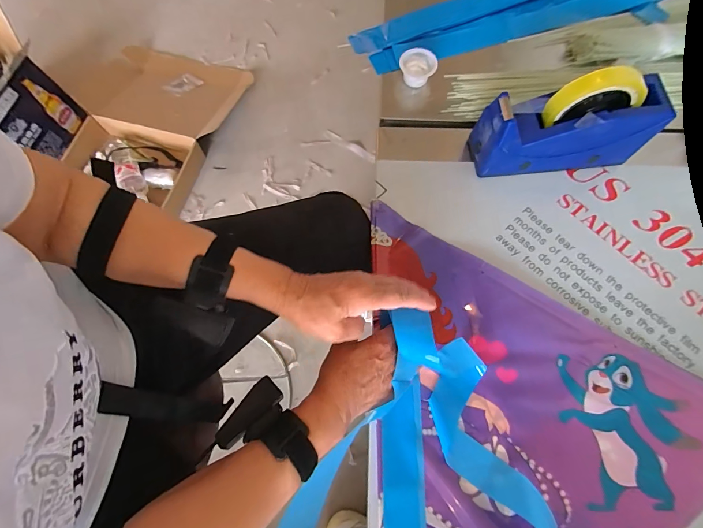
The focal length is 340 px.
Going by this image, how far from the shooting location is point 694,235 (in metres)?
0.45

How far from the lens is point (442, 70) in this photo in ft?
1.72

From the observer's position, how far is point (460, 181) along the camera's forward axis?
0.48 metres

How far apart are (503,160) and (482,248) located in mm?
113

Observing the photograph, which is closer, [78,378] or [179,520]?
[78,378]

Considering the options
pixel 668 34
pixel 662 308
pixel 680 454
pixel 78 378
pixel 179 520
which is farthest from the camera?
pixel 668 34

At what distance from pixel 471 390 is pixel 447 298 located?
11.0cm

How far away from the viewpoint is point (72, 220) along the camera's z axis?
26.7cm

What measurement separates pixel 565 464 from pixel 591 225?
0.29m

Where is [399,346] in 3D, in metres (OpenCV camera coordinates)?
(0.051, 0.089, 0.368)

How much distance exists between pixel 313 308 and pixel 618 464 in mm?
371

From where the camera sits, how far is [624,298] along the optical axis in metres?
0.42

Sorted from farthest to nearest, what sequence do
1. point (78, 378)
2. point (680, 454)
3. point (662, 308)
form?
point (662, 308) → point (680, 454) → point (78, 378)

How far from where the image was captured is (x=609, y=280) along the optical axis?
16.95 inches

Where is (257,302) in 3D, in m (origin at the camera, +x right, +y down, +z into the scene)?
(-0.088, 0.036, 0.320)

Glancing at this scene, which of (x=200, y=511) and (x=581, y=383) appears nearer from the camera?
(x=200, y=511)

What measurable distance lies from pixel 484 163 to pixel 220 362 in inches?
16.49

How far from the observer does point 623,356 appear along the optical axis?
1.299 ft

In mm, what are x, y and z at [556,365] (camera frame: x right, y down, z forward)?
(237, 117, 397)

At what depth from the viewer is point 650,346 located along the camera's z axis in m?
0.41

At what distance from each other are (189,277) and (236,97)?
95.0 centimetres

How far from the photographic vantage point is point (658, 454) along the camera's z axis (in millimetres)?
372
